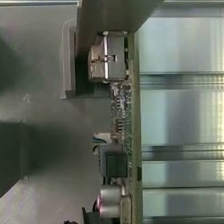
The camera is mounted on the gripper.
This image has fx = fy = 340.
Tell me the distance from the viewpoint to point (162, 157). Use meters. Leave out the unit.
0.192

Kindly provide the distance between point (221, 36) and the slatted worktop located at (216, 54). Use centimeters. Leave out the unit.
1.0

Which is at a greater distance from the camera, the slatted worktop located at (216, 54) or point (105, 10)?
slatted worktop located at (216, 54)

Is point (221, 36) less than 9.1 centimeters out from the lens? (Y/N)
N

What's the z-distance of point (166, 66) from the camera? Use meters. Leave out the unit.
0.193

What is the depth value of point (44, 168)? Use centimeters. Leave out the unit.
18.0

